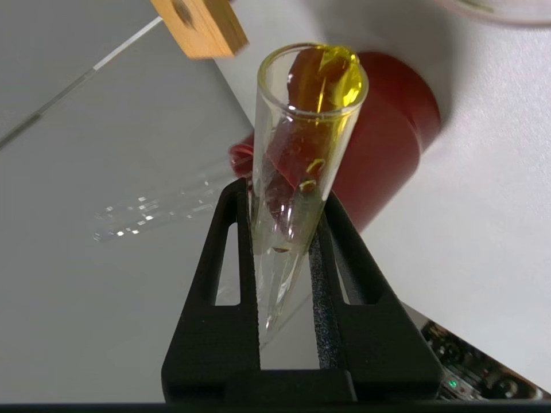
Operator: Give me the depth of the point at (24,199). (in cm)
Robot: 30.2
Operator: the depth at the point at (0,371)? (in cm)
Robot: 33.5
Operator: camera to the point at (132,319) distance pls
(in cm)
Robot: 40.3
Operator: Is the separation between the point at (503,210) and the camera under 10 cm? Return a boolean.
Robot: False
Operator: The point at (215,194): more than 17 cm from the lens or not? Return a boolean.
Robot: True
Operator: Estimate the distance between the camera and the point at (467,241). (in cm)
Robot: 27.4
